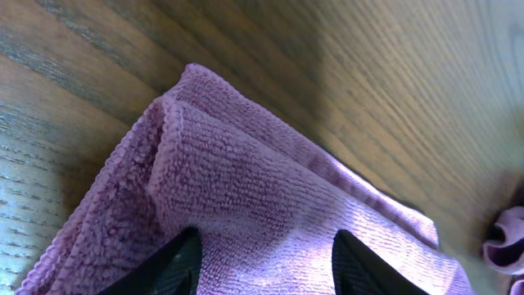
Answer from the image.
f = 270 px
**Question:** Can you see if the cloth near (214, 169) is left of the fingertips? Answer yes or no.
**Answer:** Yes

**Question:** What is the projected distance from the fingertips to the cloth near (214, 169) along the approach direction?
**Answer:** 1.0 cm

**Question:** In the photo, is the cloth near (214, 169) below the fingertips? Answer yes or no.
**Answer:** No

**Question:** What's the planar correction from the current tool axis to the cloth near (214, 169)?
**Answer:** Left: 1.7 cm, up: 2.4 cm

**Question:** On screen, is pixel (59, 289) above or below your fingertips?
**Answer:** Below

